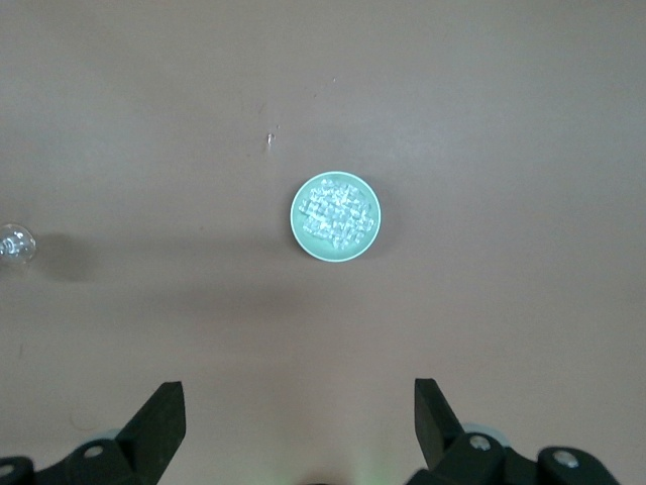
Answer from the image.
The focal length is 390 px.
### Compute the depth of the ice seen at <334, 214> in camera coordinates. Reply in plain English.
It's roughly 0.610 m from the lens.

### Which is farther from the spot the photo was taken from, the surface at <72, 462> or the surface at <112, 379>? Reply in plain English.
The surface at <112, 379> is more distant.

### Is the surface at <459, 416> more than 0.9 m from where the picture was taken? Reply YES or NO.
NO

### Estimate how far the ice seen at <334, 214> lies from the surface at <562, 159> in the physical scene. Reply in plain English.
Roughly 0.373 m.

